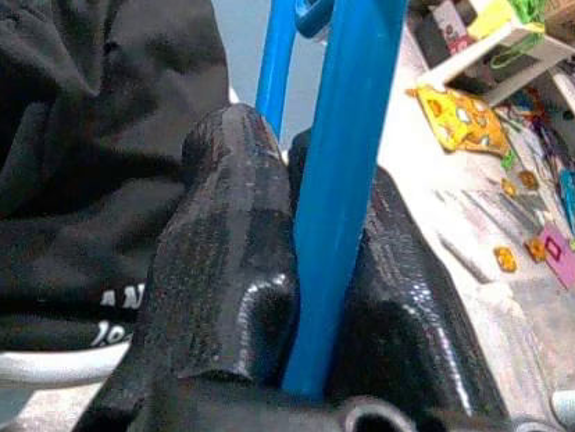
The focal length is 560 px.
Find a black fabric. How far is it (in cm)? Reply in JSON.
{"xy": [203, 275], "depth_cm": 5.9}
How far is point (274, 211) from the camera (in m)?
0.064
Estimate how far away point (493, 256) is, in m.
1.571
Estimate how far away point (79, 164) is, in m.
0.266
